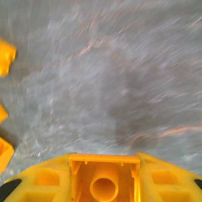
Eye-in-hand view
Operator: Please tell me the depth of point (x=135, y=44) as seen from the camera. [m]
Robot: Roughly 0.142m.
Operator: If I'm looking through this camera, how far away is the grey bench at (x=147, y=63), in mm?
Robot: Roughly 140mm.
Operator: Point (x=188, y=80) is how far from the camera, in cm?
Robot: Roughly 13.4cm.
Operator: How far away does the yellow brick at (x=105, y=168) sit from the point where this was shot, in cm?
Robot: Roughly 8.7cm.
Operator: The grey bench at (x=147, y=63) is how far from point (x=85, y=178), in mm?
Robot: Roughly 102mm.
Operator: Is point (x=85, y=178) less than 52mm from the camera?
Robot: No.
